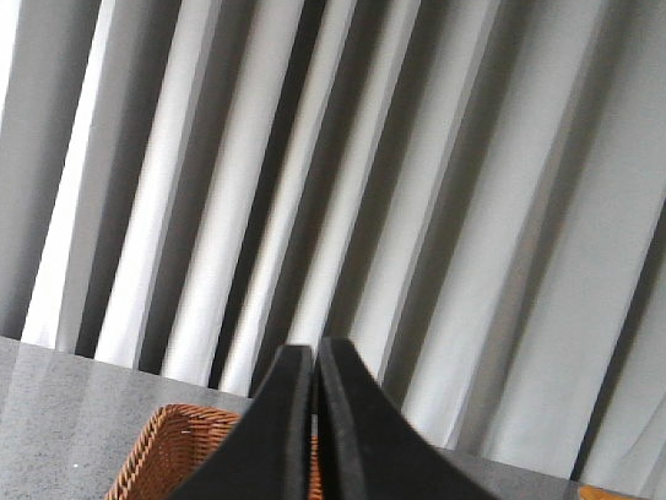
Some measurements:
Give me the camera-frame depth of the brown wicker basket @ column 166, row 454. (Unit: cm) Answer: About 55.8 cm
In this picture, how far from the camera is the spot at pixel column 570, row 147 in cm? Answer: About 81.8 cm
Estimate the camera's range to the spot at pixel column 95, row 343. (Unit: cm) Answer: About 84.2 cm
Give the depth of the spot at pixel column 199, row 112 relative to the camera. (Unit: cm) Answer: About 77.3 cm
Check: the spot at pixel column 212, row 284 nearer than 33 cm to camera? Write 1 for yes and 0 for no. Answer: 0
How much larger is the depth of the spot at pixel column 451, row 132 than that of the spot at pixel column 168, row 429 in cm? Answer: About 20.9 cm
